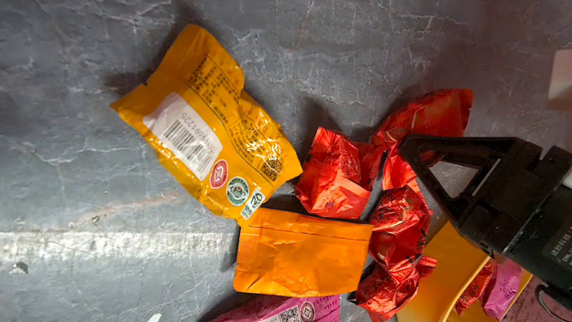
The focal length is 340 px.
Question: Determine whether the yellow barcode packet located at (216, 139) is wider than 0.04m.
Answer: Yes

